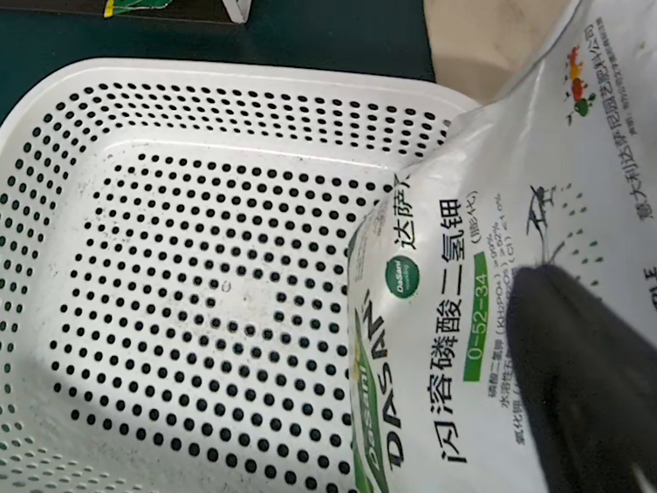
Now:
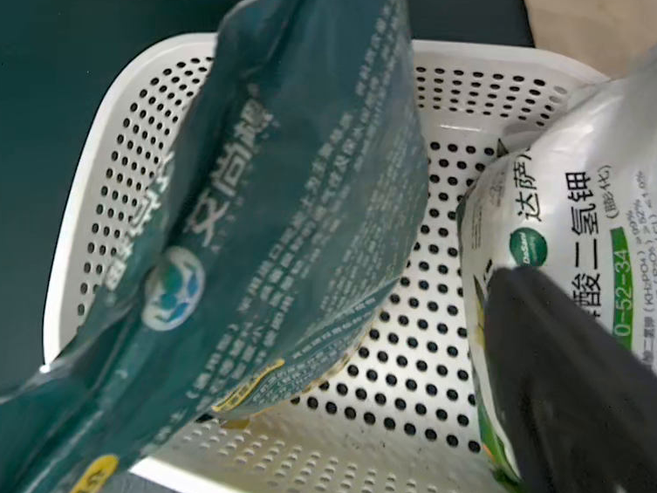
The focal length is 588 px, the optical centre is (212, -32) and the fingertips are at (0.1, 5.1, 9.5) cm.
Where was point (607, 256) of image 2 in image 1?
[470, 281]
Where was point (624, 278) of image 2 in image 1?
[482, 302]
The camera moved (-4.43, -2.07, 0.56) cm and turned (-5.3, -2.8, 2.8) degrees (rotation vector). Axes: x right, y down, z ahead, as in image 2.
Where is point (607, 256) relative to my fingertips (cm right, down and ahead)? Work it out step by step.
Same point in image 1: (470, 281)
Lens distortion: small
Corrected for the turn = (470, 281) rotated by (5.3, 2.8, -2.8) degrees = (507, 207)
Shift in x = 507 - 607 = -100 px
Pixels from centre = 507 - 212 = 295 px
Depth = (focal length * move right - pixels from centre * move ahead) / shift = (588 * (-4.43) - 295 * 0.56) / (-100) = (-2604.84 - 165.2) / (-100) = -2770.04 / (-100) = 27.7 cm
Right of the camera: about 18.6 cm
Down from the camera: about 12.7 cm
From the fingertips = (right, down, depth) - fingertips = (18.6, 12.7, 27.7) - (0.1, 5.1, 9.5) = (18.5, 7.6, 18.2) cm
Between the fingers? no
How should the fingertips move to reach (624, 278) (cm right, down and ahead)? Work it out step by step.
Same point in image 1: (482, 302)
Lens distortion: small
Corrected for the turn = (482, 302) rotated by (5.3, 2.8, -2.8) degrees = (519, 227)
Shift in x = 519 - 624 = -105 px
Pixels from centre = 519 - 212 = 307 px
Depth = (focal length * move right - pixels from centre * move ahead) / shift = (588 * (-4.43) - 307 * 0.56) / (-105) = (-2604.84 - 171.92) / (-105) = -2776.76 / (-105) = 26.4 cm
Right of the camera: about 18.5 cm
Down from the camera: about 13.1 cm
From the fingertips = (right, down, depth) - fingertips = (18.5, 13.1, 26.4) - (0.1, 5.1, 9.5) = (18.4, 8.0, 16.9) cm
Between the fingers? no
